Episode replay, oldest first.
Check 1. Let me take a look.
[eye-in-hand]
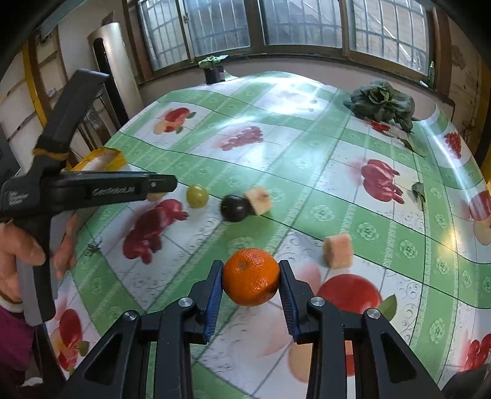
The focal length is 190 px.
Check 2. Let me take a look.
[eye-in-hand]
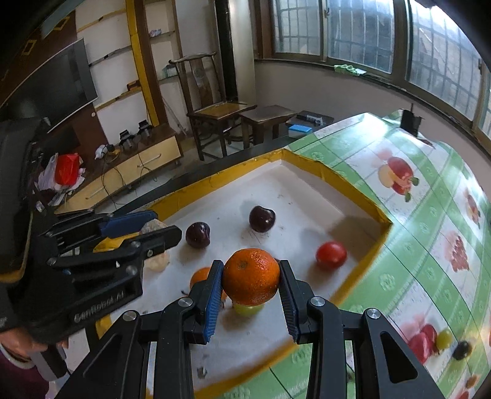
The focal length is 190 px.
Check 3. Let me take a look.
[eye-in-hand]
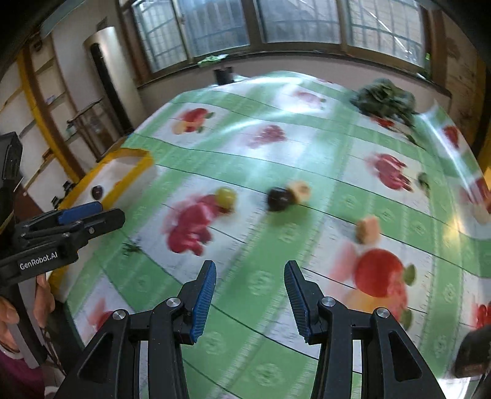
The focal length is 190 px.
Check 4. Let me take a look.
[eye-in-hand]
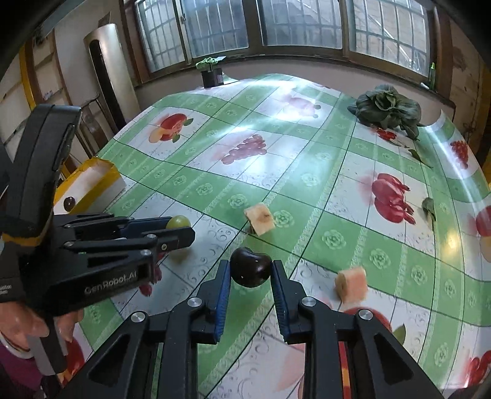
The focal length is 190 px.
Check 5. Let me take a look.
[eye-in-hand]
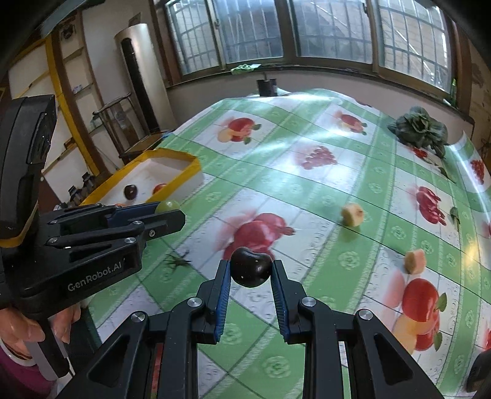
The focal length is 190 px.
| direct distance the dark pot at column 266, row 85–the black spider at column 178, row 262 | 0.529 meters |
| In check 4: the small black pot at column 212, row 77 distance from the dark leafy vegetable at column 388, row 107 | 0.448 meters |
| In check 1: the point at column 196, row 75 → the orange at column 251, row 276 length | 1.736 meters |
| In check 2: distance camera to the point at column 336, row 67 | 0.910 meters |
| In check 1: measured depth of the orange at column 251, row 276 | 0.098 meters |
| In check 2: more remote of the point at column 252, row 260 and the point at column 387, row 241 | the point at column 387, row 241 |
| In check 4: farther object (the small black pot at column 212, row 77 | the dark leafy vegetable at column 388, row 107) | the small black pot |
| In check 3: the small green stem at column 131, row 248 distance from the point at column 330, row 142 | 0.338 meters |
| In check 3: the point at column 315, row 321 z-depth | 0.067 meters |
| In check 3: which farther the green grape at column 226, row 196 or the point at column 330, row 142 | the point at column 330, row 142 |
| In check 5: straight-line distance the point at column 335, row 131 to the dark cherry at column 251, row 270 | 0.397 meters |
